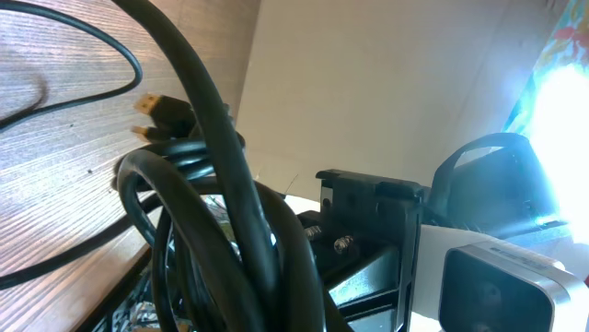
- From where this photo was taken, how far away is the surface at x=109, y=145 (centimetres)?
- The depth is 35.2 centimetres.
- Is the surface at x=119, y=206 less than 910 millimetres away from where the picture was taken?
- yes
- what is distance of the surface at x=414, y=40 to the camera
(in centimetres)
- That's 83.5 centimetres.
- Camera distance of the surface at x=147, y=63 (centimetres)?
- 38.1 centimetres from the camera.
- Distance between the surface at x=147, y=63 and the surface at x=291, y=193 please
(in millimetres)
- 713 millimetres or so.
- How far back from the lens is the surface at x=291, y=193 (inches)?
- Approximately 40.7 inches.
